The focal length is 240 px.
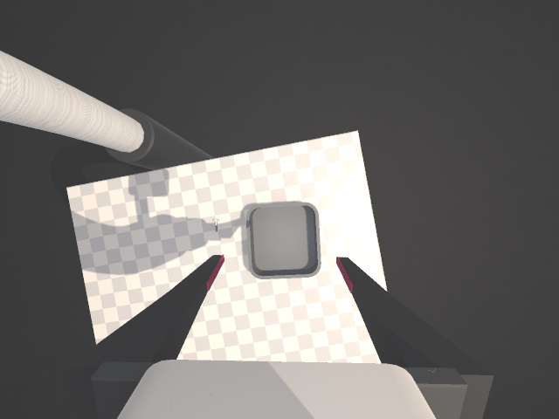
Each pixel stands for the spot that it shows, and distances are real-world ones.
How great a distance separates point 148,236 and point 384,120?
1.076m

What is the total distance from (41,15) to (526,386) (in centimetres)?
283.0

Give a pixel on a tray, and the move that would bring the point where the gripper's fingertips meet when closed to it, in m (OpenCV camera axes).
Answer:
(283, 240), offset (0.006, 0.019, 0.249)

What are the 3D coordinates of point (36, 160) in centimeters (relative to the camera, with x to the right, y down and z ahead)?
(-117.3, -23.8, 117.7)

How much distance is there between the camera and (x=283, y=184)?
1.364 feet

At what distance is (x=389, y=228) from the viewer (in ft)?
3.645

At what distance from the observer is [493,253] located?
1093 mm

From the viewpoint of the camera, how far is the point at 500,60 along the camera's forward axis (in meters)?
1.081

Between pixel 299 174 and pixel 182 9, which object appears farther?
pixel 182 9

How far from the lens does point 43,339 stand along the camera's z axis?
1.188m

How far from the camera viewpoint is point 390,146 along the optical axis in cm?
110.6

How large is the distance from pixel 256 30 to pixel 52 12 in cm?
98.1

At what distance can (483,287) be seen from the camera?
1097 millimetres

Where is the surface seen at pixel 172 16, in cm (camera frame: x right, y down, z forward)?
(-49.9, -90.3, 113.9)

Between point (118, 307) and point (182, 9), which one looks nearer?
point (118, 307)

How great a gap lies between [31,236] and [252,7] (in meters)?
1.519

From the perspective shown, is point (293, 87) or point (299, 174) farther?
point (293, 87)

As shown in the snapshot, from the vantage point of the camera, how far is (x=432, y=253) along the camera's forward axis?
1.105 metres
